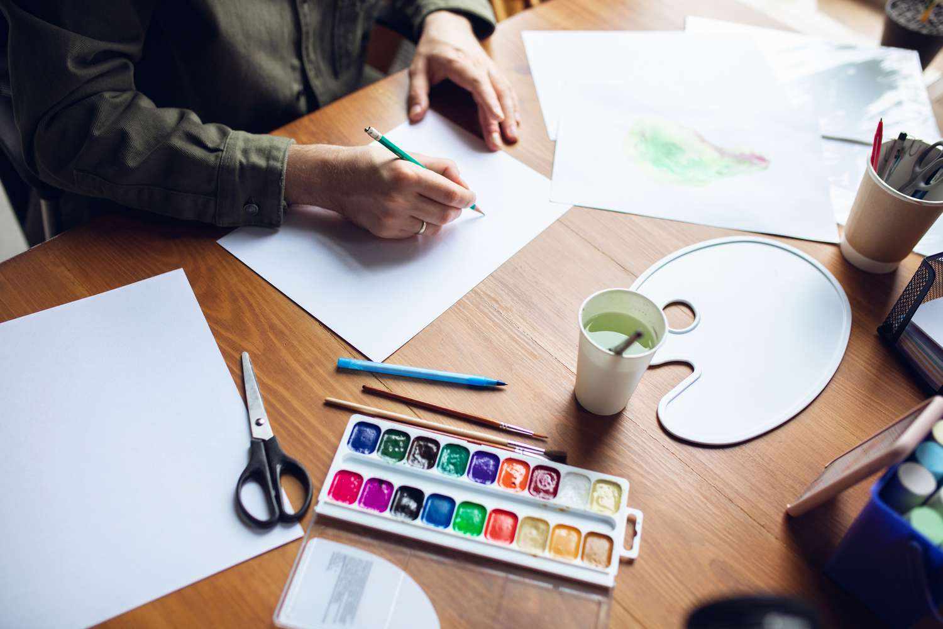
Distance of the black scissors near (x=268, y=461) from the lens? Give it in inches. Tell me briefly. Close to 25.3 inches.
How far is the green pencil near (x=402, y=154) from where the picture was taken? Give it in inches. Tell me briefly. Its depth is about 31.3 inches.
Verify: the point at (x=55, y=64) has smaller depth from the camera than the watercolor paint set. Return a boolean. False
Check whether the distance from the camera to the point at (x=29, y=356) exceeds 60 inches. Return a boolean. False
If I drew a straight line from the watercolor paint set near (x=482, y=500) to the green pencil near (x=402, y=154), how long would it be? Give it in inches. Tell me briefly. 14.2 inches or so.
